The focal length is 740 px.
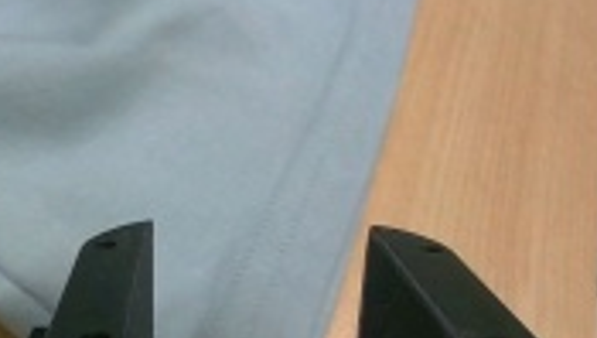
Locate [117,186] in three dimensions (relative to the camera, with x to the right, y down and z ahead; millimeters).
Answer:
(-32, 3, 127)

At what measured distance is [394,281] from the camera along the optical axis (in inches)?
3.48

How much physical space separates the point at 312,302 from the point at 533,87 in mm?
123

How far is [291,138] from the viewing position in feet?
0.557

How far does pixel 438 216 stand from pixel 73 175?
9.3 cm

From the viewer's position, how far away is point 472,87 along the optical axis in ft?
0.728

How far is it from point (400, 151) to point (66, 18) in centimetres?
8.6

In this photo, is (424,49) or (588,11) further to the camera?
(588,11)

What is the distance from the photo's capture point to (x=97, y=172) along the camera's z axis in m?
0.126

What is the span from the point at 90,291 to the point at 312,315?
75mm

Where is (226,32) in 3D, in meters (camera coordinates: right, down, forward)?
(-0.017, -0.032, 0.176)

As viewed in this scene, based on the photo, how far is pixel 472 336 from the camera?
7.4 cm

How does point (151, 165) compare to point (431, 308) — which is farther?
point (151, 165)

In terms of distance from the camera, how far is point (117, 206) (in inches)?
4.84

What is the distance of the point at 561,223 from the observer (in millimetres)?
200

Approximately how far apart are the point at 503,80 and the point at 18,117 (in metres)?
0.154

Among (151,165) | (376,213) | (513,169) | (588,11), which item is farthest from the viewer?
(588,11)

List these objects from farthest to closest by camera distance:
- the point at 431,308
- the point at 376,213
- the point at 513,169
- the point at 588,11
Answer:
the point at 588,11, the point at 513,169, the point at 376,213, the point at 431,308

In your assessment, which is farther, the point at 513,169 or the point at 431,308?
the point at 513,169

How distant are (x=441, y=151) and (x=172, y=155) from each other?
82mm

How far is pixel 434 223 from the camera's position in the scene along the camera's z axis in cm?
17.9

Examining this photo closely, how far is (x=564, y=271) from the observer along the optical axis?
0.623 feet

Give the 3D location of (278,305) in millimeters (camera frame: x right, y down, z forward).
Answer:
(-4, 26, 141)
